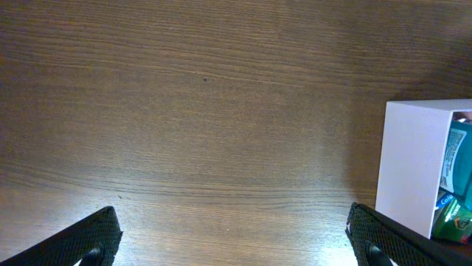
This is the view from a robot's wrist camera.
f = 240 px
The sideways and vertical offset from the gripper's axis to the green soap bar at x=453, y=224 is 27.3 centimeters to the right and 16.3 centimeters down.
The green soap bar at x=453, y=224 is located 35.1 centimeters from the end effector's fingertips.
